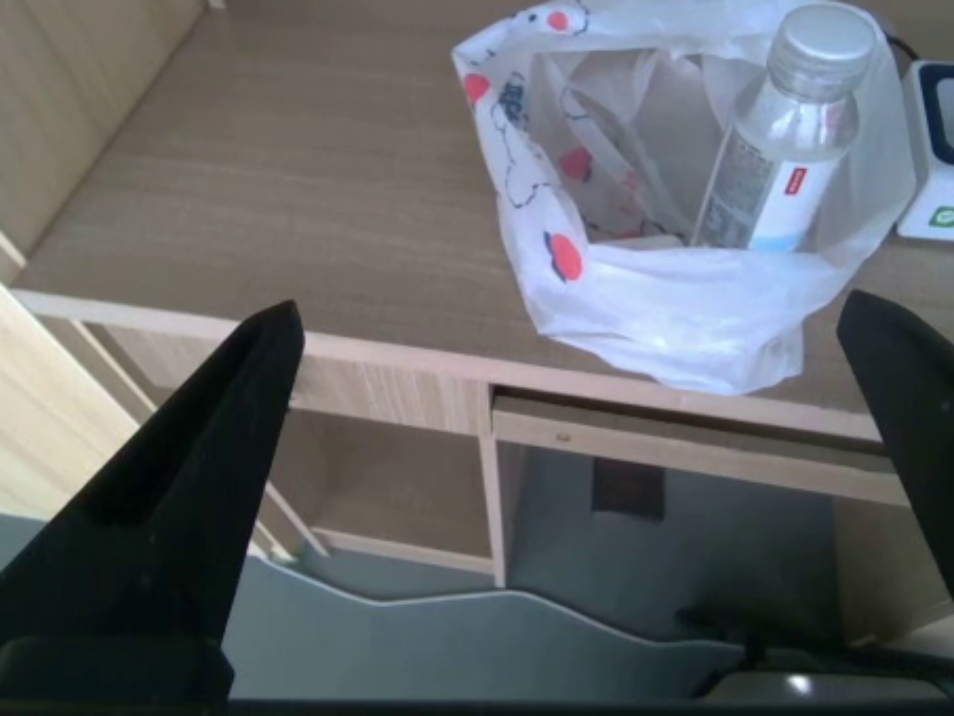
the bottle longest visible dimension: 11 cm.
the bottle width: 5 cm.
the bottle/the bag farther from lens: The bag.
